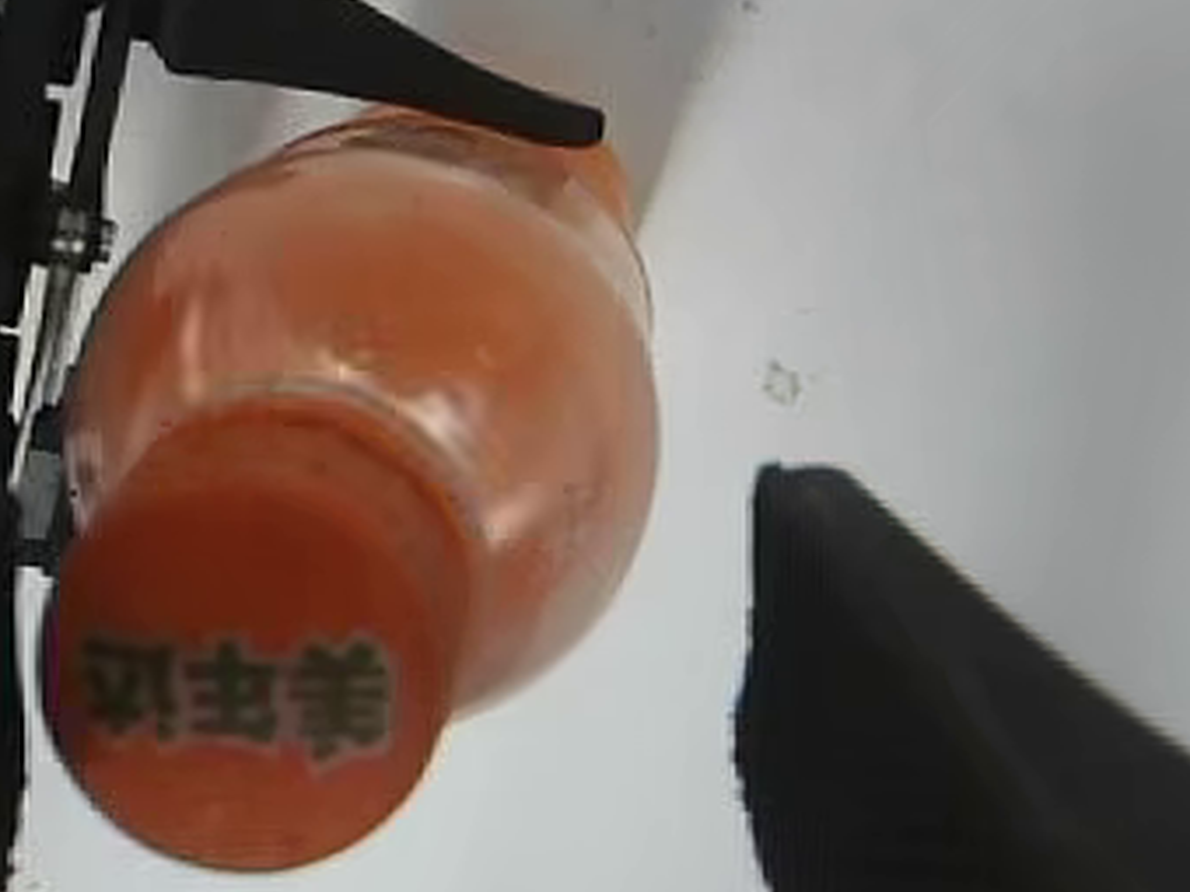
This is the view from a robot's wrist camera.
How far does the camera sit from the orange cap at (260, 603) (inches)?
Roughly 4.6 inches from the viewpoint.
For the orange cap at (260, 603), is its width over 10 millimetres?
yes
